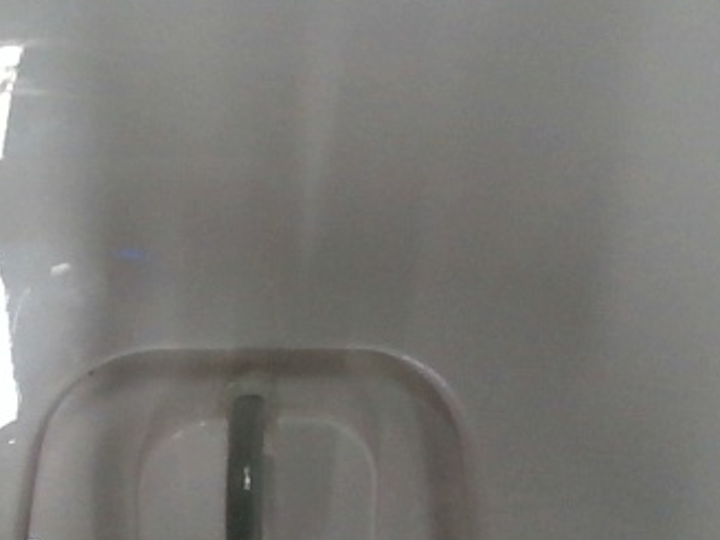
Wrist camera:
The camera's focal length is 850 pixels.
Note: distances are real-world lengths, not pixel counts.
A straight line from the spot at pixel 677,341 to the spot at pixel 251,339 would be 10.0 cm long.
Along the camera's viewing axis, the spot at pixel 251,339 is 19.0 cm out.
The spot at pixel 714,481 lies at a distance from the spot at pixel 369,492 of about 8.5 cm.
The camera sees the spot at pixel 571,260 at a depth of 20.0 cm.
The spot at pixel 714,481 lies at roughly 21.0 cm from the camera.
Seen from the camera, the spot at pixel 677,341 lies further off than the spot at pixel 36,192 by about 2.7 cm.
The spot at pixel 369,492 has a depth from the camera of 19.7 cm.
The camera sees the spot at pixel 47,233 at a depth of 17.9 cm.
